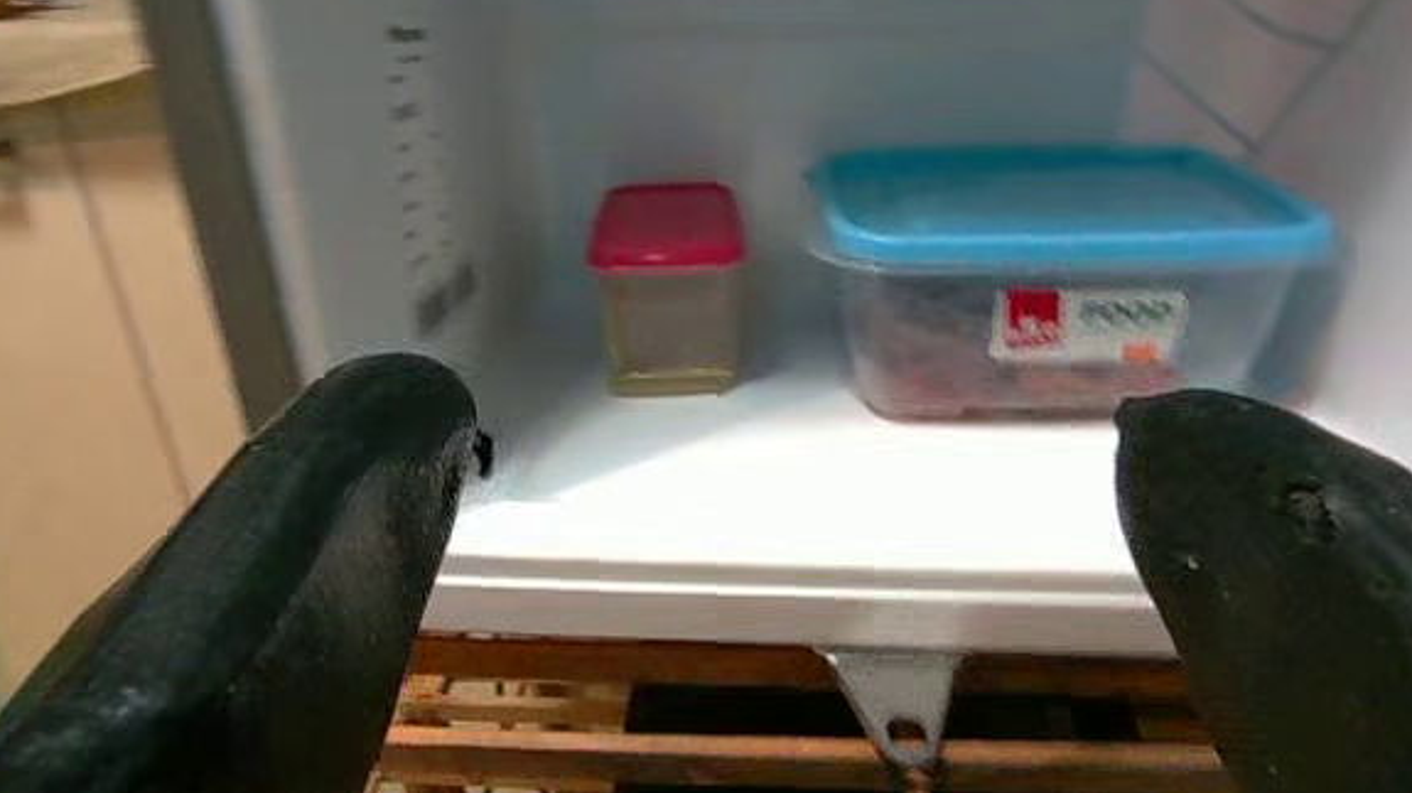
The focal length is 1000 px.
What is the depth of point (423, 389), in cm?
8.9
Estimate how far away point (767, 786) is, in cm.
31.8
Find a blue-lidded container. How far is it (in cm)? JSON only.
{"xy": [1020, 278], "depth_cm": 35.7}
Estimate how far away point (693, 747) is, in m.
0.32
